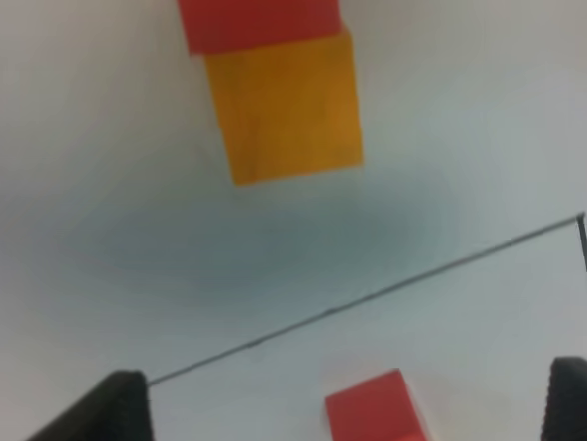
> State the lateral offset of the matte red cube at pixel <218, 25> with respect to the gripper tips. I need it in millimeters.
Around 26 millimeters to the left.
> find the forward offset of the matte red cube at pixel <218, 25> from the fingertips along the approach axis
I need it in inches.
The matte red cube at pixel <218, 25> is 2.5 inches ahead.
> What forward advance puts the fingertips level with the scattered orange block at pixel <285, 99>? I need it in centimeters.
6.8 centimeters along the approach axis.
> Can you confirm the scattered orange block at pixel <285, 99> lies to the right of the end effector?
Nope.
